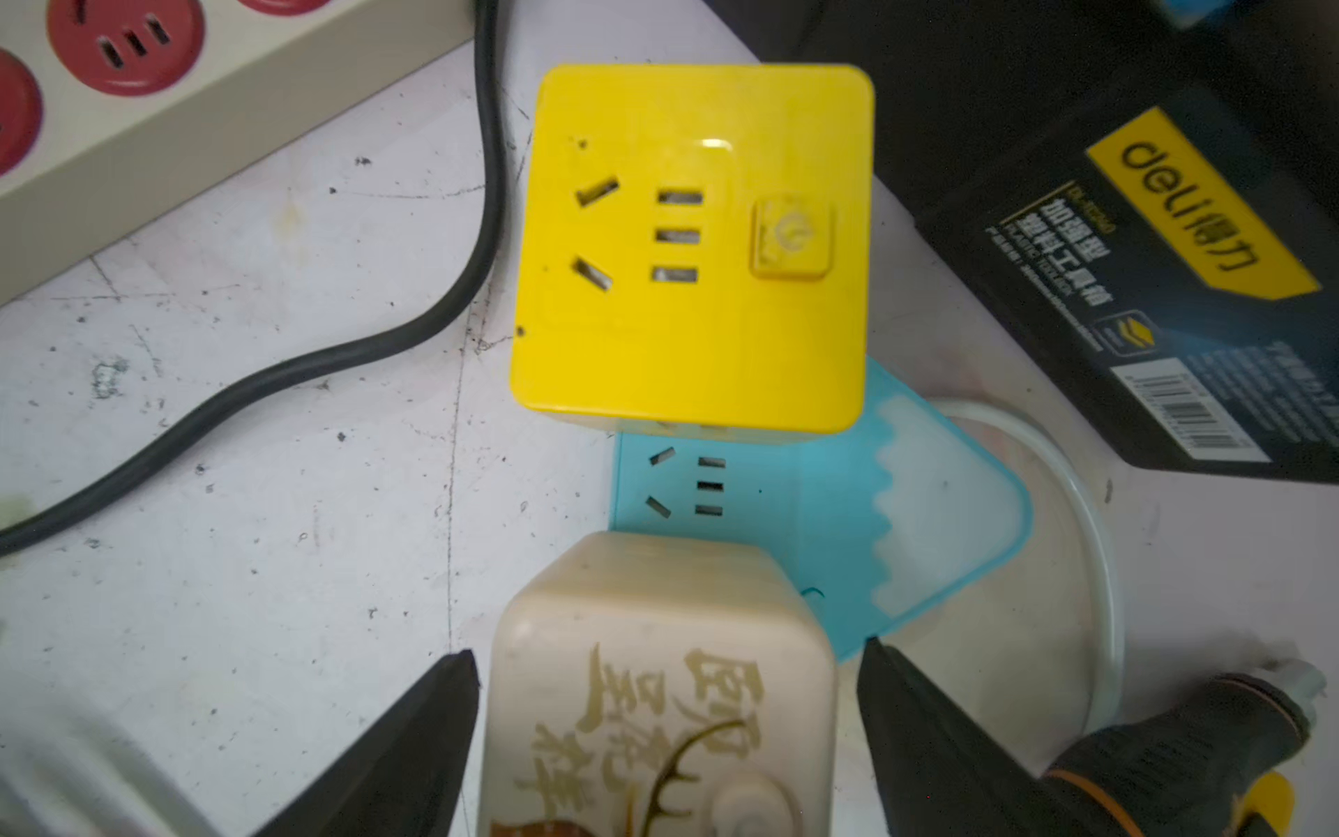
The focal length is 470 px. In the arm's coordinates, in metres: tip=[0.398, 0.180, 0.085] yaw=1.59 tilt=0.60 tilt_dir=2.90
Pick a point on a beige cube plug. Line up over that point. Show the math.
Beige cube plug: at (653, 689)
Going straight down, the gripper lands at: (665, 676)
Offset right in the image ~ -0.007 m
Offset up in the image ~ 0.008 m (measured in the arm's xy plane; from this camera angle, the point appears below the landing spot)
Image right, in the arm's axes = (cos(yaw), sin(yaw)) = (cos(1.59), sin(1.59)) = (-0.019, 1.000)
Image up, in the arm's axes = (-sin(yaw), cos(yaw)) = (-1.000, -0.019)
Move = offset right * image right + offset up * image up = -0.007 * (-0.019, 1.000) + 0.008 * (-1.000, -0.019) = (-0.008, -0.007) m
Goal = tip + move = (0.398, 0.180) + (-0.008, -0.007) = (0.390, 0.173) m
Length of the move = sqrt((-0.008)**2 + (-0.007)**2) = 0.011 m
Lined up to begin with (within 0.02 m)? 0.011 < 0.02, so yes
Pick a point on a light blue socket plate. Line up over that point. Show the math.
Light blue socket plate: at (797, 492)
Going straight down, the gripper lands at: (665, 676)
Offset right in the image ~ 0.041 m
Offset up in the image ~ 0.033 m
Image right, in the arm's axes = (cos(yaw), sin(yaw)) = (cos(1.59), sin(1.59)) = (-0.019, 1.000)
Image up, in the arm's axes = (-sin(yaw), cos(yaw)) = (-1.000, -0.019)
Move = offset right * image right + offset up * image up = 0.041 * (-0.019, 1.000) + 0.033 * (-1.000, -0.019) = (-0.034, 0.040) m
Goal = tip + move = (0.398, 0.180) + (-0.034, 0.040) = (0.364, 0.220) m
Length of the move = sqrt((-0.034)**2 + 0.040**2) = 0.052 m
Lined up to begin with (within 0.02 m)? 0.052 >= 0.02, so no
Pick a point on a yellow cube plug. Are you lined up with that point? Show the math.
Yellow cube plug: at (696, 246)
Going straight down, the gripper lands at: (665, 676)
Offset right in the image ~ 0.000 m
Offset up in the image ~ 0.074 m
Image right, in the arm's axes = (cos(yaw), sin(yaw)) = (cos(1.59), sin(1.59)) = (-0.019, 1.000)
Image up, in the arm's axes = (-sin(yaw), cos(yaw)) = (-1.000, -0.019)
Move = offset right * image right + offset up * image up = 0.000 * (-0.019, 1.000) + 0.074 * (-1.000, -0.019) = (-0.074, -0.001) m
Goal = tip + move = (0.398, 0.180) + (-0.074, -0.001) = (0.324, 0.179) m
Length of the move = sqrt((-0.074)**2 + (-0.001)**2) = 0.074 m
Lined up (within 0.02 m)? 0.074 >= 0.02, so no
